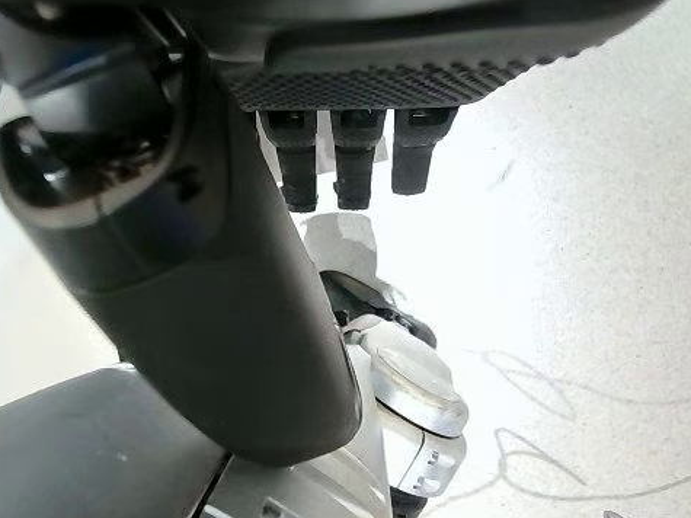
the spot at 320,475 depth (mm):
124
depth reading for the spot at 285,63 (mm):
65
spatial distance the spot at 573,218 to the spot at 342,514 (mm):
659
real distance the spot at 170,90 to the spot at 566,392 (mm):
739
